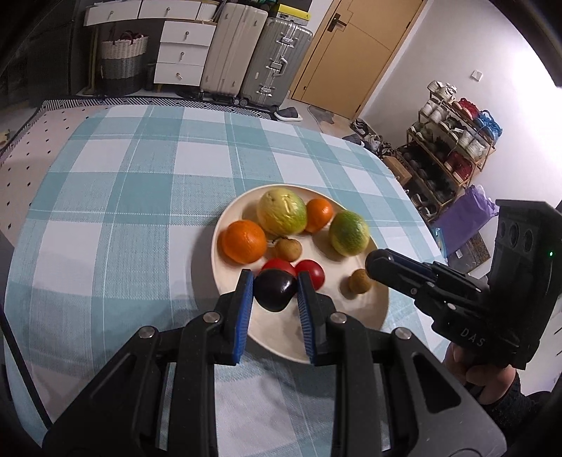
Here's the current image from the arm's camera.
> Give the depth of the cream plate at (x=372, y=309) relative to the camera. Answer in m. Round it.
0.2 m
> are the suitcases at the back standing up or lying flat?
they're standing upright.
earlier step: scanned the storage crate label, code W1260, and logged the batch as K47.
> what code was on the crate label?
W1260
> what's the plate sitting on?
a table with a checkered cloth
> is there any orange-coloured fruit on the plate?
yes, there's orange-coloured fruit on it.
